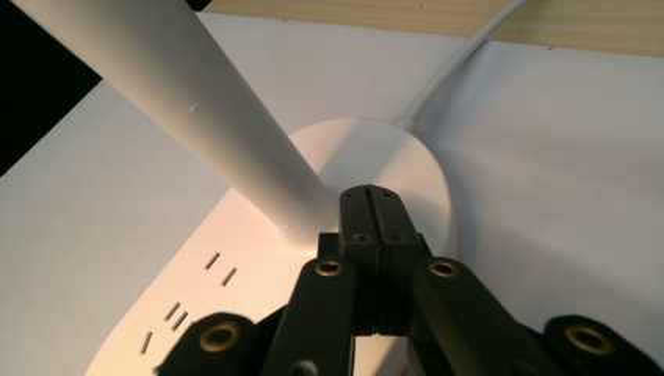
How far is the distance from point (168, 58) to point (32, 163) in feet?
1.257

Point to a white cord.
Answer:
[461,54]

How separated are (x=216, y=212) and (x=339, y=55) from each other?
13.9 cm

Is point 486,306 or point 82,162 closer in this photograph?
point 486,306

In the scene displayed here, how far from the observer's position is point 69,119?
35.6 cm

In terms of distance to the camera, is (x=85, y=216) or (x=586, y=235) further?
(x=85, y=216)

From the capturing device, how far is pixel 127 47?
0.061 m

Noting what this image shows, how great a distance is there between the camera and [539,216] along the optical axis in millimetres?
128

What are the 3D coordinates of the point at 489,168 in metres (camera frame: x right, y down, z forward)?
(0.068, -0.008, 0.147)

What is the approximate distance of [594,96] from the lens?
144mm

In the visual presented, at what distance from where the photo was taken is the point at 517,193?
0.136 meters

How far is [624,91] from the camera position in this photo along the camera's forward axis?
140mm

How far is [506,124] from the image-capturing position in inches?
6.07

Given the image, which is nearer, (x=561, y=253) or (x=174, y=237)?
(x=561, y=253)

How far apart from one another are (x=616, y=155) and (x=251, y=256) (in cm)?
14.5

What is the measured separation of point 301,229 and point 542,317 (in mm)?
85

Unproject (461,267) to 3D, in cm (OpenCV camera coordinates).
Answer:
(2.6, 1.6, 6.9)

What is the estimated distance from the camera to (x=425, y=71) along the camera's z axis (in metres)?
0.191
